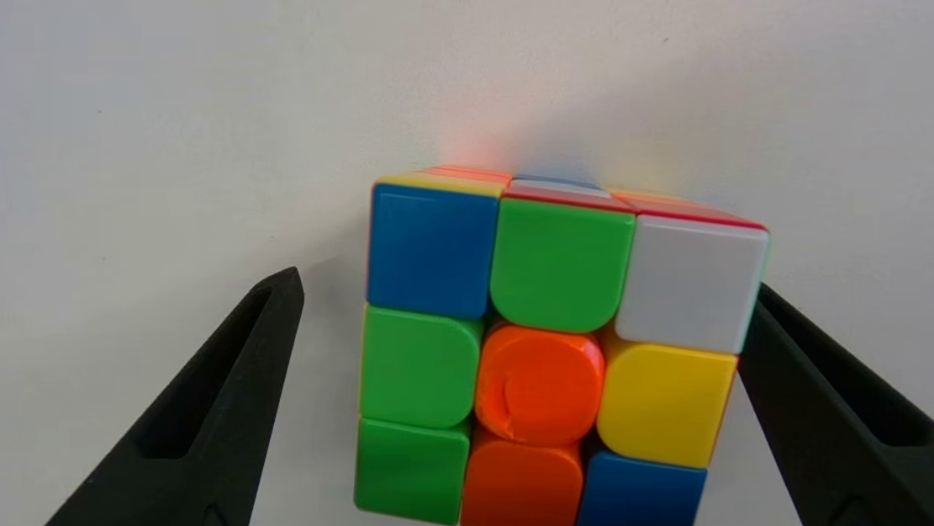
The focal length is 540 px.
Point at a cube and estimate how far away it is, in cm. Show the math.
Position in the image: (410, 457)
Edge pixels: (355, 467), (463, 474)
Size in the image = sqrt((463 - 355)^2 + (474 - 467)^2) = 108 px
Physical size ≈ 1.8 cm
Depth = focal length * physical size / size in the image = 540 * 1.8 / 108 = 9.0 cm
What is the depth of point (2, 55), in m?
0.14
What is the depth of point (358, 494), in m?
0.09
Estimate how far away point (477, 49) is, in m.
0.12
